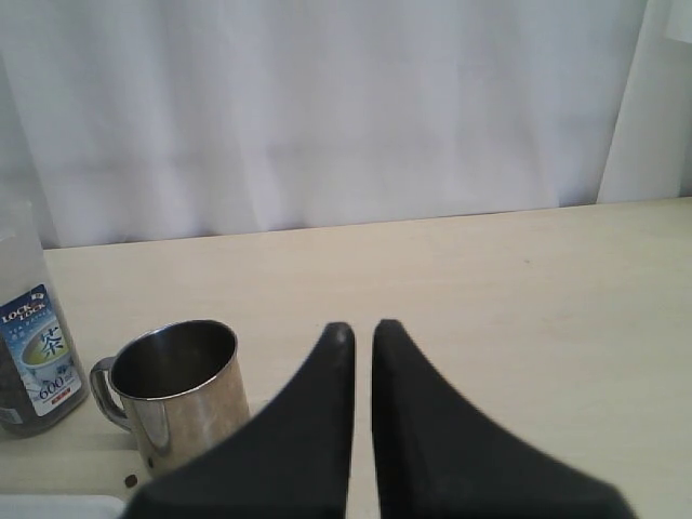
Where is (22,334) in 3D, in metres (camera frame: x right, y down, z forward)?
(-0.229, 0.068, 0.381)

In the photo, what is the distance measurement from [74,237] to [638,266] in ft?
2.292

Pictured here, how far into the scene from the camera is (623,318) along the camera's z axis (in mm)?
481

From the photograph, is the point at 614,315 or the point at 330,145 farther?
the point at 330,145

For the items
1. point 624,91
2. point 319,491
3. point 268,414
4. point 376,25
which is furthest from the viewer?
point 624,91

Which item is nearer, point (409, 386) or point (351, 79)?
point (409, 386)

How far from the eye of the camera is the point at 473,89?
63.4 cm

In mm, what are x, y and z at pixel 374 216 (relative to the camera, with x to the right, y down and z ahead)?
(39, -28, 709)

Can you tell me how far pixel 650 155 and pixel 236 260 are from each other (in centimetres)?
54.0

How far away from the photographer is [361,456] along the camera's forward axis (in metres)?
0.363

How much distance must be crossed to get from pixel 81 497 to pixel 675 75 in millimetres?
729

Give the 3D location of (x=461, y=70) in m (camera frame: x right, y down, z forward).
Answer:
(0.135, -0.195, 0.624)

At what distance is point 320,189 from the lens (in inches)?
27.33

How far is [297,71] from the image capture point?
2.056 ft

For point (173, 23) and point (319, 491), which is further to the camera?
point (173, 23)

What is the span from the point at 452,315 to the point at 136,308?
330 millimetres

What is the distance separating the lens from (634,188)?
27.83 inches

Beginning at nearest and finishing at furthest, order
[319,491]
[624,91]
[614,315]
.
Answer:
[319,491], [614,315], [624,91]

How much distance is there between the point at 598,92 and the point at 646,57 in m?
0.062

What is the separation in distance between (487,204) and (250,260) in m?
0.314

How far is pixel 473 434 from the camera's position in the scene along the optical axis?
0.070m

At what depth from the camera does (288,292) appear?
57.1cm

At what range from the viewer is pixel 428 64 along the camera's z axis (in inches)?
24.42
